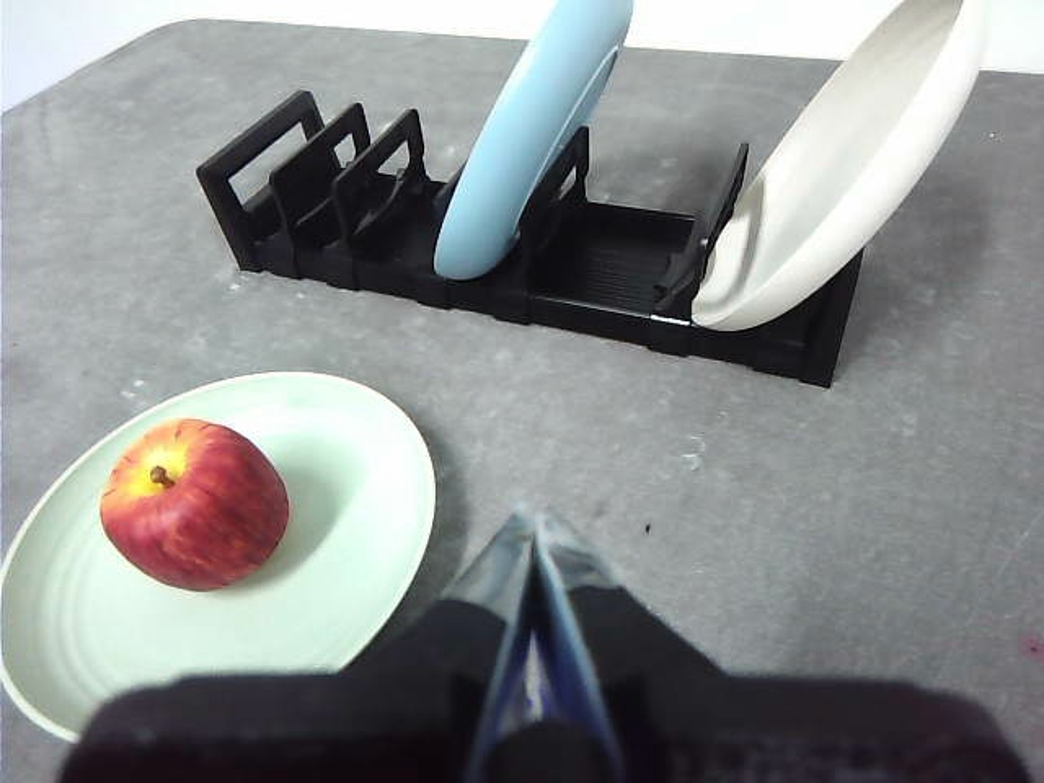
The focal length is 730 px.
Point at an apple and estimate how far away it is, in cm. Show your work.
Position in the image: (193, 498)
Endpoints: (133, 444), (256, 567)
Size in the image = √((256 − 133)² + (567 − 444)²) = 174 px
Real size ≈ 7.5 cm
Depth = focal length × real size / size in the image = 730 × 7.5 / 174 = 31.5 cm
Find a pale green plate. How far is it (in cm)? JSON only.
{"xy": [95, 628], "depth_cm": 32.8}
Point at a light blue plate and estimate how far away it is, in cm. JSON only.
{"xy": [552, 90], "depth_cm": 33.0}
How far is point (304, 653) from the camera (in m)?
0.315
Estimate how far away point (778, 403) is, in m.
0.390
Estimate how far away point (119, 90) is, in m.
0.772
